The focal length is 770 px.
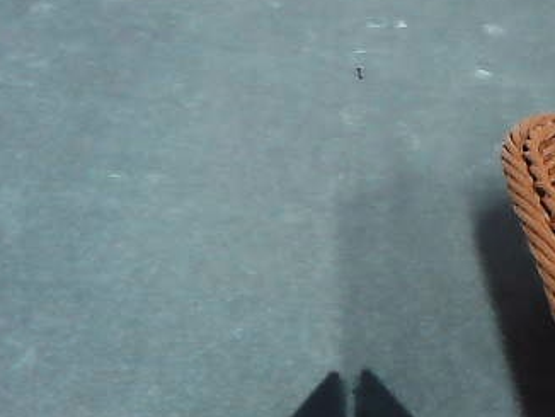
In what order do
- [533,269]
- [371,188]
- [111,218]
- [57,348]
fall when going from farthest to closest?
[371,188], [111,218], [533,269], [57,348]

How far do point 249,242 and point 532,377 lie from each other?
0.133m

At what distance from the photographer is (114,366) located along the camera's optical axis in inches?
11.17

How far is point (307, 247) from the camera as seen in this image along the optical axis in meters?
0.340

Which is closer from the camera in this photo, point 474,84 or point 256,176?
point 256,176

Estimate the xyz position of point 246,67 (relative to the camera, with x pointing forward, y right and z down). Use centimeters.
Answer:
(48.0, -1.9, -8.7)

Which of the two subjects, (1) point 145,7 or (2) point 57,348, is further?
(1) point 145,7

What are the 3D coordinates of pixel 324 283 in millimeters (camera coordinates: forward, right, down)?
(320, 19, 31)

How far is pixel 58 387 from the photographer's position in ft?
0.906

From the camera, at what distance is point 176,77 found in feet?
1.531

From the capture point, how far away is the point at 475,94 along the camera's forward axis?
459 mm

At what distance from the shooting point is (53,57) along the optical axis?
19.02 inches

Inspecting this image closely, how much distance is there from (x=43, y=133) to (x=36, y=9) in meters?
0.165

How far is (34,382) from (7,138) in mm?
167

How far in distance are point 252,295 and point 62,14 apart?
1.004 ft

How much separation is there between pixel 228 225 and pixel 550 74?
0.841ft

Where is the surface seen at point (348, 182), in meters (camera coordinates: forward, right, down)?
(0.380, 0.035, -0.013)

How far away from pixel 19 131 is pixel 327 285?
0.191m

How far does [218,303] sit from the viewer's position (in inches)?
12.21

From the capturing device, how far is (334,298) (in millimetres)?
314

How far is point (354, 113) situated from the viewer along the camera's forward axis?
0.438m

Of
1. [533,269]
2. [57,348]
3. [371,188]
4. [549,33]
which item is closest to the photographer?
[57,348]

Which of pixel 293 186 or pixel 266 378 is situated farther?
pixel 293 186
